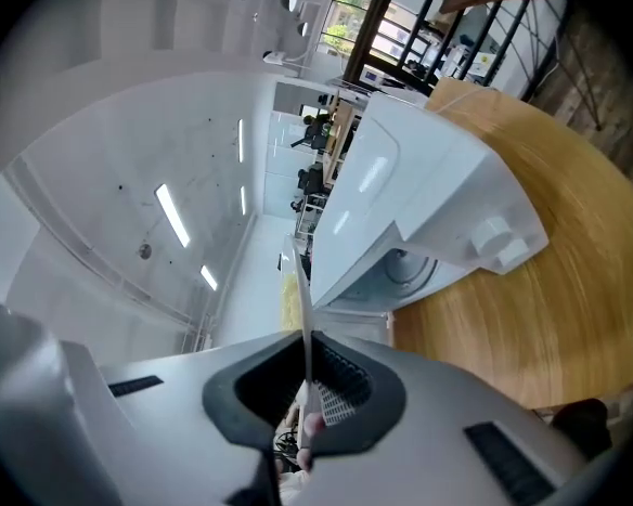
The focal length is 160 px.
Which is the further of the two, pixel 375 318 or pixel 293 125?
pixel 293 125

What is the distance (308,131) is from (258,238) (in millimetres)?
4279

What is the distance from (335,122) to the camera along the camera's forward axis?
1.85 meters

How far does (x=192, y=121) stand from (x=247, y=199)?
10.922 ft

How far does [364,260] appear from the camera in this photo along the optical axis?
218 millimetres

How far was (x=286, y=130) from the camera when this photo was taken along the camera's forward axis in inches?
161.71

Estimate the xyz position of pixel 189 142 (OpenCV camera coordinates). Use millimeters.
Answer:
(-2538, -2242, 2395)

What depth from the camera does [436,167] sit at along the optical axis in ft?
0.34

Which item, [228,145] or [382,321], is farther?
[228,145]

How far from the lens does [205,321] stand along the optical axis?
390.4cm

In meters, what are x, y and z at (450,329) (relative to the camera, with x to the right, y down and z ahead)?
(0.285, 0.162, 0.274)

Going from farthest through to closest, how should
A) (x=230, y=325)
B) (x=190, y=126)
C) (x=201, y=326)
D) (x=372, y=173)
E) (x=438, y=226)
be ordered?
(x=230, y=325) → (x=201, y=326) → (x=190, y=126) → (x=372, y=173) → (x=438, y=226)

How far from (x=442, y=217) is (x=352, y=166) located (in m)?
0.22

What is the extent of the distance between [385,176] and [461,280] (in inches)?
11.12

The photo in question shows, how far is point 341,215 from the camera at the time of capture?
12.02 inches

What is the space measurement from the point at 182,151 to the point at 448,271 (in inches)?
160.07

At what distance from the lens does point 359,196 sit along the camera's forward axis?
0.24m

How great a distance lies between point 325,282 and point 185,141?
394.8 cm

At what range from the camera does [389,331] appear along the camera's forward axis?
43.9cm

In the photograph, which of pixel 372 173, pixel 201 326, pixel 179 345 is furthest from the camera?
pixel 201 326

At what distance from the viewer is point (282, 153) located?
15.187 feet

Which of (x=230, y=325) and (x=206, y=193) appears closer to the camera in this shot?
(x=206, y=193)

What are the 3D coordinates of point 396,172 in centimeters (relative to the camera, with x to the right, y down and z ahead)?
(8.5, -8.5, 15.5)
